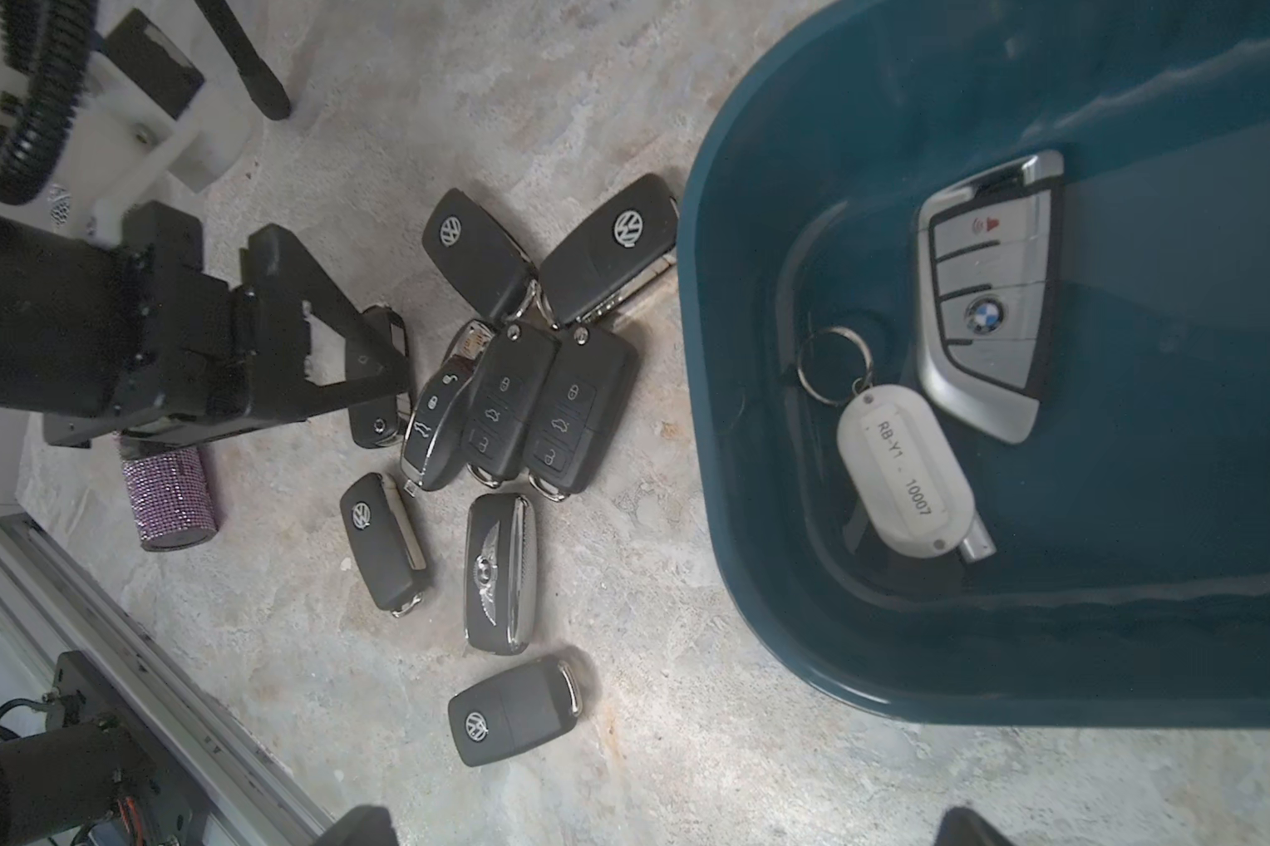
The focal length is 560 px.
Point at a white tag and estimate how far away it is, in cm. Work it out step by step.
Position in the image: (903, 466)
Endpoints: (866, 389), (943, 554)
Apparent size = sqrt((943 - 866)^2 + (554 - 389)^2) = 182 px
Actual size: about 5.6 cm
Depth = focal length * actual size / apparent size = 560 * 5.6 / 182 = 17.2 cm
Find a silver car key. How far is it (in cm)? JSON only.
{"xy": [988, 295], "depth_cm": 17.0}
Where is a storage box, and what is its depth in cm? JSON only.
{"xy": [1180, 639], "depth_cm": 14.7}
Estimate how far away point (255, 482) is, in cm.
35.8
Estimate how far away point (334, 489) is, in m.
0.326
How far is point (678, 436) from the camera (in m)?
0.233
